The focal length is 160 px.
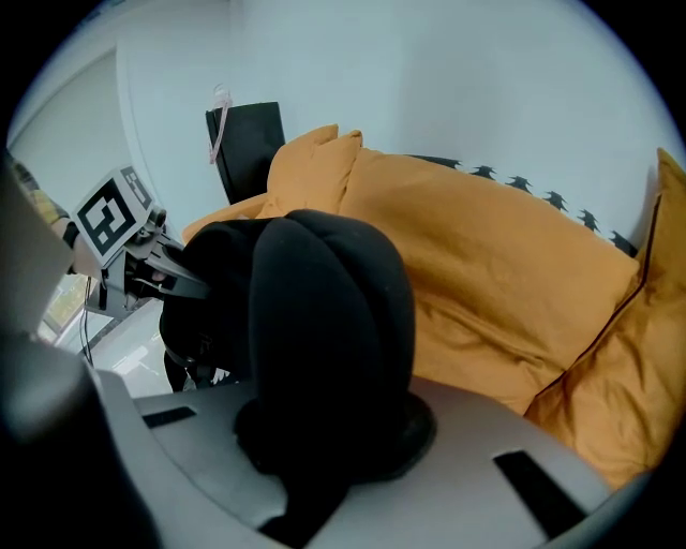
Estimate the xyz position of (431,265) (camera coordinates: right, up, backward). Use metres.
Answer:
(0.106, 0.014, -0.180)

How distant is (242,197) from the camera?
0.78 metres

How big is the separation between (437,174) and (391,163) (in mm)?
87

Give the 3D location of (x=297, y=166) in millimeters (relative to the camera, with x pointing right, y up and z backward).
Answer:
(-150, 361, -458)

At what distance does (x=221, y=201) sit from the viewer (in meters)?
0.79

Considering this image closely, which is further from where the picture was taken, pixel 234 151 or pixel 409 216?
pixel 234 151

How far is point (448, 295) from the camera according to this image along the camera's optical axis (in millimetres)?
171

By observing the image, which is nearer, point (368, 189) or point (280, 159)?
point (368, 189)

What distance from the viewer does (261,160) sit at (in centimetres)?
72.7

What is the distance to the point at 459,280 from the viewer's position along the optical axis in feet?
0.52

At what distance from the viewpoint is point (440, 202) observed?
0.555 ft

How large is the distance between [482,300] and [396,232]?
0.14 metres

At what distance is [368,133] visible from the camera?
373mm

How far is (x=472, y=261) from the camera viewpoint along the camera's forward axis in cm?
14.6

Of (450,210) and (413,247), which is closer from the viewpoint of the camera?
(450,210)

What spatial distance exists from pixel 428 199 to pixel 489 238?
0.283 ft

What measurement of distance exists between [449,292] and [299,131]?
896 mm
